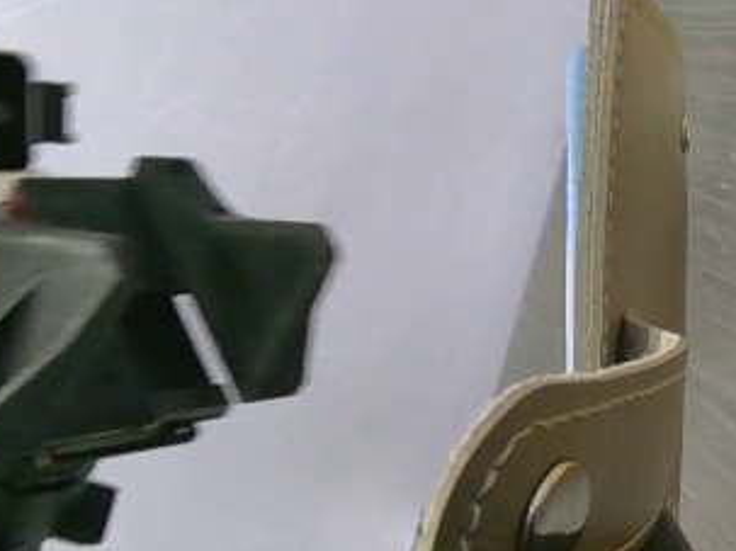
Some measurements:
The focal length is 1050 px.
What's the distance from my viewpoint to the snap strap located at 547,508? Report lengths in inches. Looks like 3.3 in.
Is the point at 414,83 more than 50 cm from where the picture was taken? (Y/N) Y.
